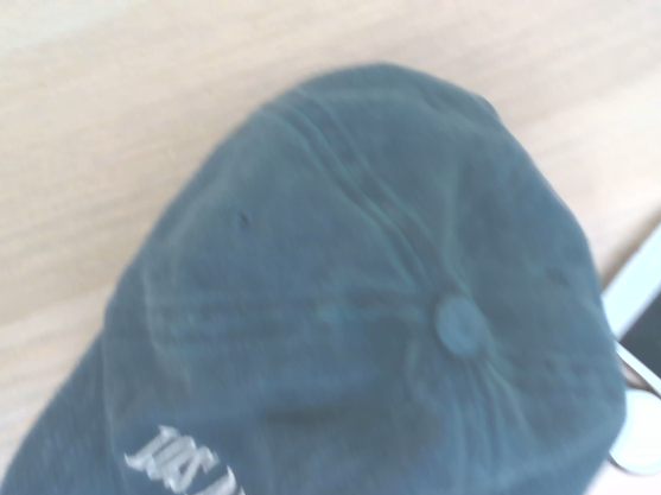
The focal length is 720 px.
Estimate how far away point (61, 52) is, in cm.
32.1
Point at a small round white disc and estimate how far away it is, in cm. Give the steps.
Location: (646, 435)
Edge pixels: (636, 475), (659, 398)
Apparent size = sqrt((659 - 636)^2 + (475 - 398)^2) = 80 px
Physical size: about 3.3 cm
Depth = focal length * physical size / apparent size = 720 * 3.3 / 80 = 29.7 cm
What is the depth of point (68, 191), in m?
0.321
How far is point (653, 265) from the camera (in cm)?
29.7
